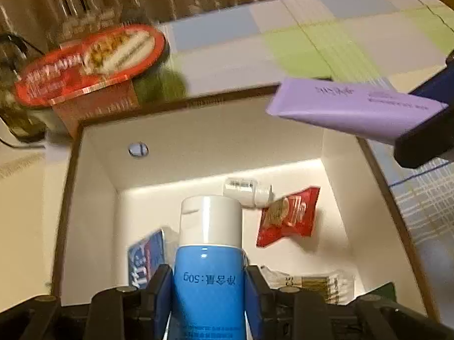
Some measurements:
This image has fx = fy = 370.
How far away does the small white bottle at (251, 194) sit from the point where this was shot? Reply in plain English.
The camera sees the small white bottle at (251, 194) at a depth of 0.371 m.

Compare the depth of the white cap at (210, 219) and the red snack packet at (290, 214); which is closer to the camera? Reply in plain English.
Looking at the white cap at (210, 219) and the red snack packet at (290, 214), what sits nearer the lens is the white cap.

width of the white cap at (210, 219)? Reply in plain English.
A gripper closing on the white cap at (210, 219) needs an opening of about 0.025 m.

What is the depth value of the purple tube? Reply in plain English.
From the viewpoint of this photo, the purple tube is 0.163 m away.

